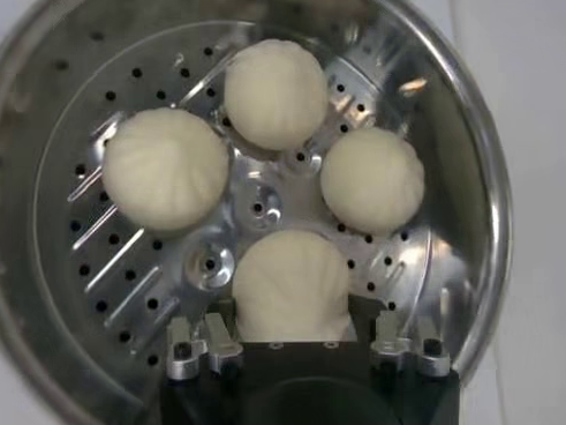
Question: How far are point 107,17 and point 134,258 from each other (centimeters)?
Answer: 14.6 centimeters

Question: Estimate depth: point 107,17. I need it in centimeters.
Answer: 22.5 centimeters

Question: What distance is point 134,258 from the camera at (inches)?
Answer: 9.4 inches

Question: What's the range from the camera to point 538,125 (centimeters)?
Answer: 49.7 centimeters

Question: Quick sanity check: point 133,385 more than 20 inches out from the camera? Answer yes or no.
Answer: No

